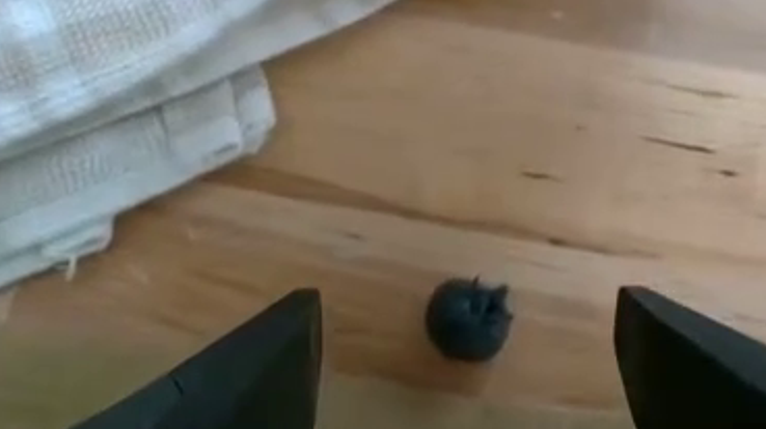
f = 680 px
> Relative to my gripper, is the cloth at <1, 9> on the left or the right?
left
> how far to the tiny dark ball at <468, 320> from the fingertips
1.0 cm
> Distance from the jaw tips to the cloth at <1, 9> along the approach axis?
3.3 cm
